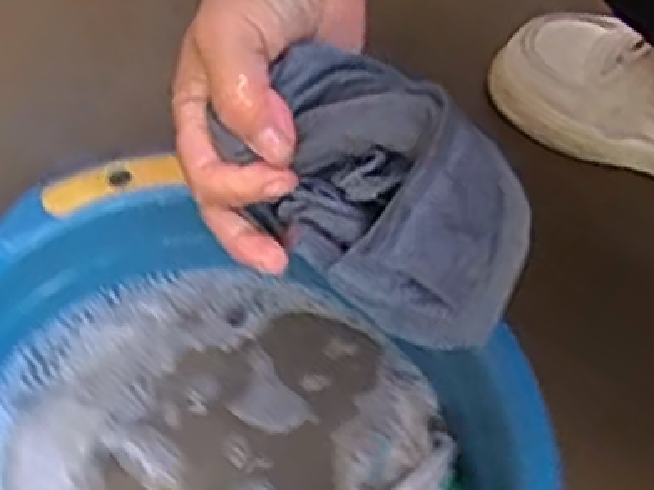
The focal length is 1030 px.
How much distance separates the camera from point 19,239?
55.2cm

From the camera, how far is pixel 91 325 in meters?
0.60

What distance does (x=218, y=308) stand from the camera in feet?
2.00

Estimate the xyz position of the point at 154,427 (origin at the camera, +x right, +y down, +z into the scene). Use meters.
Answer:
(-0.096, 0.102, 0.576)

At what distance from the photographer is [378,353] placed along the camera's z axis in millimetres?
602

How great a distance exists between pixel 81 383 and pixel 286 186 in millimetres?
248

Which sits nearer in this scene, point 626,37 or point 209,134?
point 209,134

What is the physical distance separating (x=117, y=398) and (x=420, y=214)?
0.931 feet

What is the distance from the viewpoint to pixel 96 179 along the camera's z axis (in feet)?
1.86

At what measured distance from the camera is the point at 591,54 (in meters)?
0.72

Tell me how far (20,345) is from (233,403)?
12.4 centimetres

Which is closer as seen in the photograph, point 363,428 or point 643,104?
point 363,428

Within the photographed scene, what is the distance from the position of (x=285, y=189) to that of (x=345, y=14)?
8.2 cm

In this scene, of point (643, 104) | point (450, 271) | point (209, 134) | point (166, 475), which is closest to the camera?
point (450, 271)

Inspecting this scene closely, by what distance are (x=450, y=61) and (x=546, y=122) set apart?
0.15 m

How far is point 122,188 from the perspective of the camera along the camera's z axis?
1.857 feet

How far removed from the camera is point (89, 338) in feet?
1.96

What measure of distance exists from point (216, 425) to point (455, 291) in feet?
0.85

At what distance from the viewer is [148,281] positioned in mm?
611

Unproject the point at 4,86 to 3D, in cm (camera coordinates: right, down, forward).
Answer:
(-26.7, -13.1, 86.6)

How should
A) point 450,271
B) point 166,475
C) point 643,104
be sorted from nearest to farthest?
point 450,271
point 166,475
point 643,104

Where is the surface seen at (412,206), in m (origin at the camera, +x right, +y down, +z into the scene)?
(0.030, -0.013, 0.361)

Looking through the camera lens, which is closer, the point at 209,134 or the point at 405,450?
the point at 209,134
